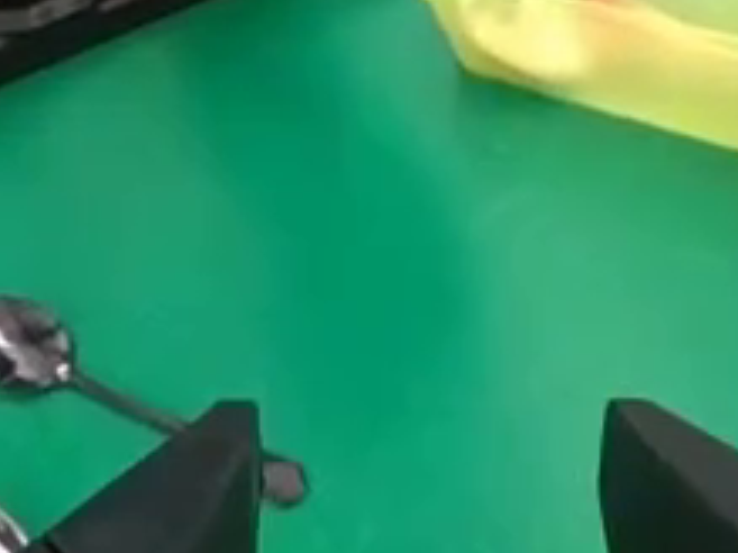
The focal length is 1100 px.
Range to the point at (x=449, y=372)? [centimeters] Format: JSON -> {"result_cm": 41.0}
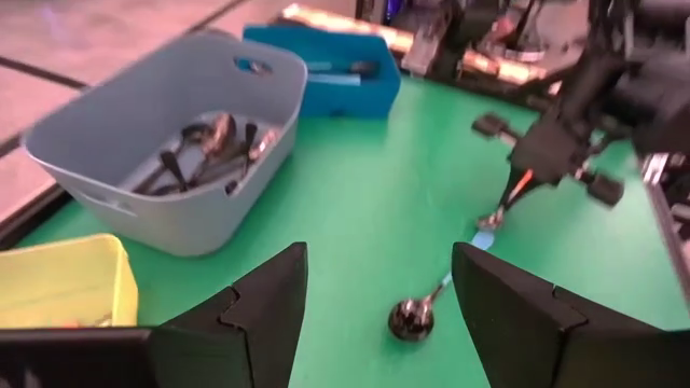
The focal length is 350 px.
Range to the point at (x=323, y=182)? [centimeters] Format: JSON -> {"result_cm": 46.2}
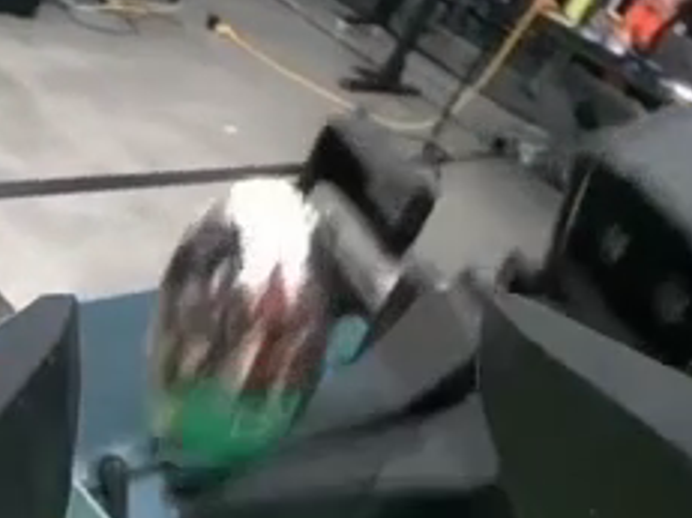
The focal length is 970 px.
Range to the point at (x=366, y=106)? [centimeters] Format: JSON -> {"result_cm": 438.8}
